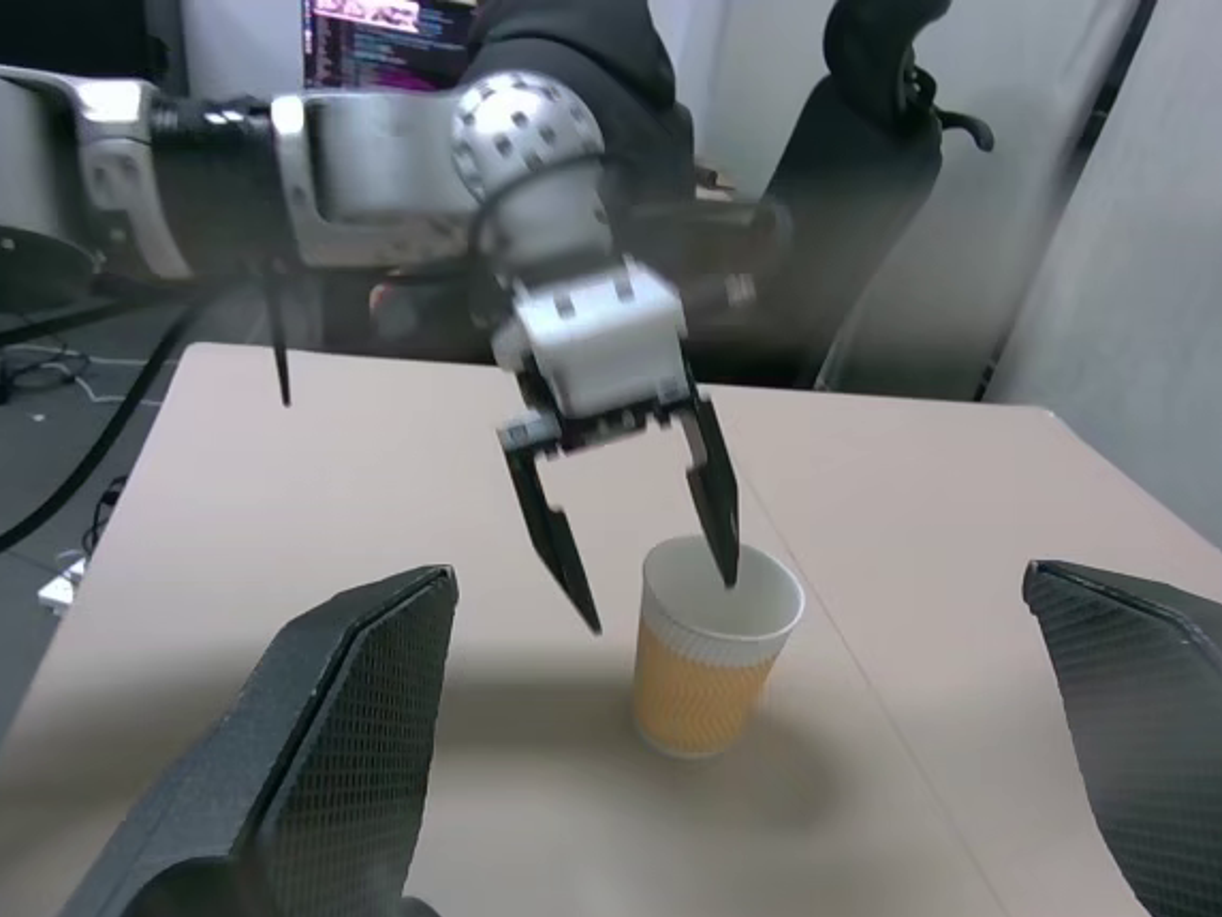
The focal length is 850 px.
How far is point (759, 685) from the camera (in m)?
0.384
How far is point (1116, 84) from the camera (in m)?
1.054
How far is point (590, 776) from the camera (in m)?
0.383
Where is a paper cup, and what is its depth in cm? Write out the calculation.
Location: (712, 640)
Endpoints: (639, 644), (778, 655)
Span in pixels = √((778 − 639)² + (655 − 644)²) = 139 px
Physical span ≈ 6.2 cm
Distance from the camera = focal length × physical span / span in pixels = 850 × 6.2 / 139 = 37.9 cm
